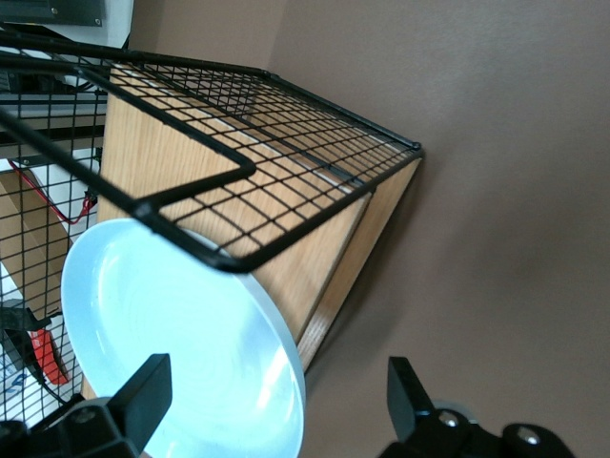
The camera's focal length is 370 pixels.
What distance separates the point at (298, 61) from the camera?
About 32 centimetres.
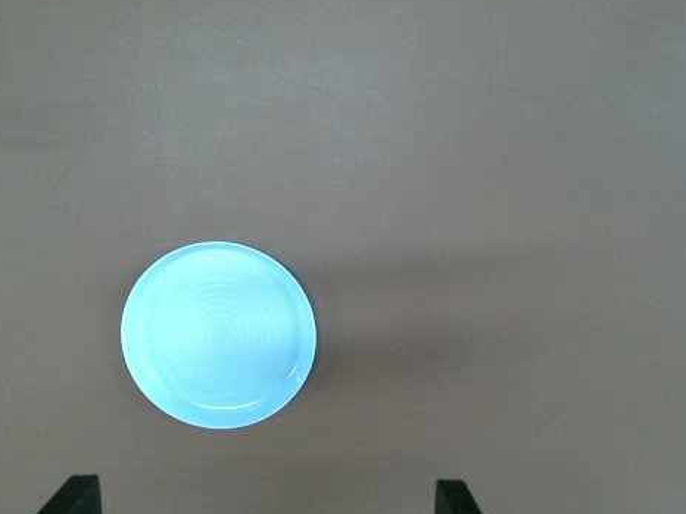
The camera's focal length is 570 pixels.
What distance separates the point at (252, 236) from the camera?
About 54 centimetres.
